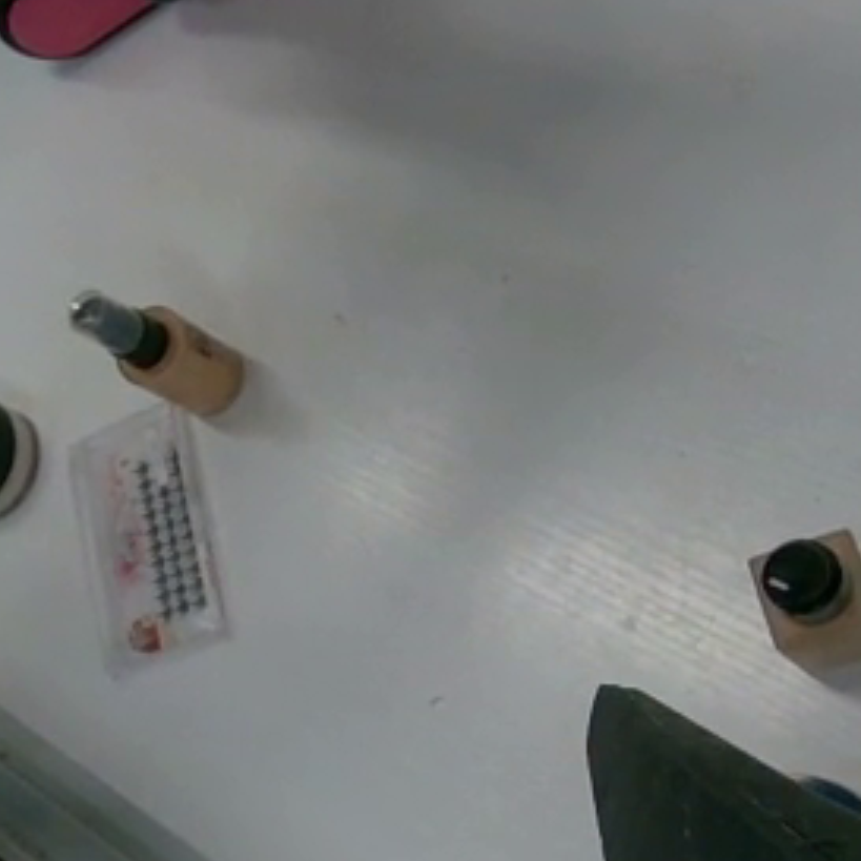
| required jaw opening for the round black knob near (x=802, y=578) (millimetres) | 23 |
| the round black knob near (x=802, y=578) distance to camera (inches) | 14 |
